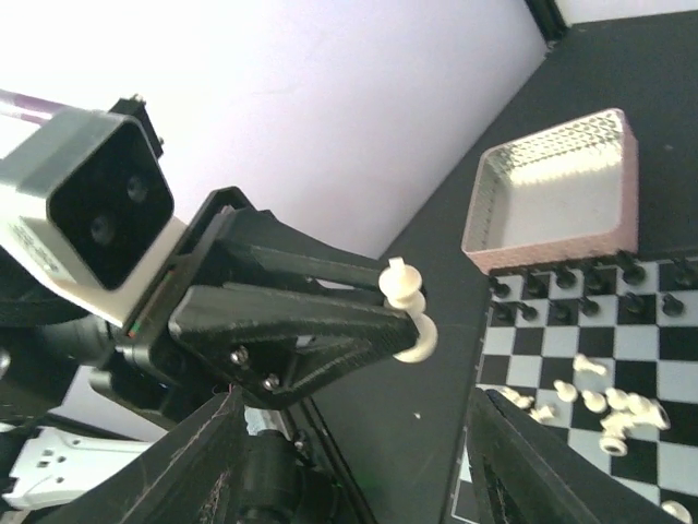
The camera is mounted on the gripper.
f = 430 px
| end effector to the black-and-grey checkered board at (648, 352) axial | 8.6 inches |
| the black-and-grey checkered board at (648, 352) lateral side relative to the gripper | right |
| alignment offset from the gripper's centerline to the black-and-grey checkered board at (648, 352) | right by 9.8 inches / down by 5.9 inches |
